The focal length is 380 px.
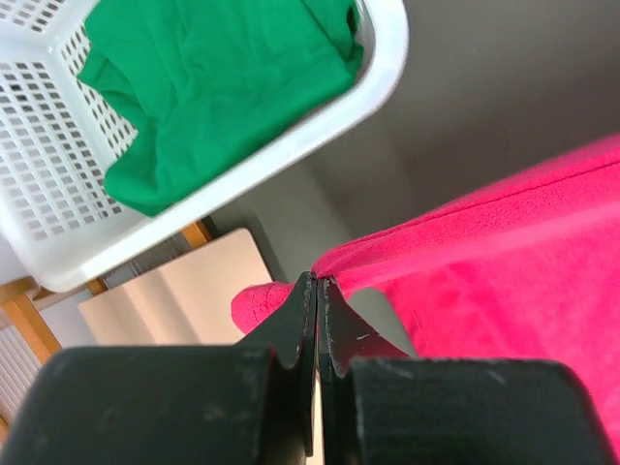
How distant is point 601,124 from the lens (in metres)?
0.224

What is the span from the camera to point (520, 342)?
27.6 cm

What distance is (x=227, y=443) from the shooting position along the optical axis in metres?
0.030

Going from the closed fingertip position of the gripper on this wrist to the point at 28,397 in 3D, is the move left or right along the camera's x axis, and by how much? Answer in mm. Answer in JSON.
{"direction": "left", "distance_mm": 26}

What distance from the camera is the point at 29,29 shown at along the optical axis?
0.347 metres

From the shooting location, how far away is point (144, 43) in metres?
0.293

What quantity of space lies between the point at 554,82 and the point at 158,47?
276 mm

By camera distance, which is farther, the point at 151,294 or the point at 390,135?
the point at 151,294

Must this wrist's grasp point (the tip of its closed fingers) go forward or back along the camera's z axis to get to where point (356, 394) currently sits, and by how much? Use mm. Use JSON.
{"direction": "back", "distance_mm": 117}

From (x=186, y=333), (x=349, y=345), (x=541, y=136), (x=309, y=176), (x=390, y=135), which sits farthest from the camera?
(x=186, y=333)

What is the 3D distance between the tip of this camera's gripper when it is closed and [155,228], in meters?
0.147

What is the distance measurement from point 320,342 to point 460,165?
0.709 ft

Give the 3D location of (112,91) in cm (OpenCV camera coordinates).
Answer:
(-18.2, -12.7, 33.7)

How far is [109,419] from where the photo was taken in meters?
0.031

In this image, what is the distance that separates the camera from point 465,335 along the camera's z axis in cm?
28.7

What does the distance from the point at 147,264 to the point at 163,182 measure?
0.514ft

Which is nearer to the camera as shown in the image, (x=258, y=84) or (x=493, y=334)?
(x=258, y=84)

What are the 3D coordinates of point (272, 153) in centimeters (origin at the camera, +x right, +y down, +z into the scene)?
(-2.2, -4.2, 20.0)

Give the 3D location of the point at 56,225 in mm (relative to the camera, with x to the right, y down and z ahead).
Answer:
(-229, -7, 332)

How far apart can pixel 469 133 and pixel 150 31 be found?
0.247m

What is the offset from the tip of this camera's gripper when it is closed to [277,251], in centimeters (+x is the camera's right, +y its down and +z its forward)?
(-3.4, -0.3, 18.7)

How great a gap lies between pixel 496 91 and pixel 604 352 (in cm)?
19.2

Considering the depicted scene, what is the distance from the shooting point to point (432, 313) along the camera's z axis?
0.291 metres

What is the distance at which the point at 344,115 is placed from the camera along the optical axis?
18.0 cm

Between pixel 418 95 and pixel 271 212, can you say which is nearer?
pixel 418 95

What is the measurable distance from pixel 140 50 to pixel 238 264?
0.619 ft

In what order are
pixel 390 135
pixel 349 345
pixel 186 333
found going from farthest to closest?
pixel 186 333 > pixel 390 135 > pixel 349 345
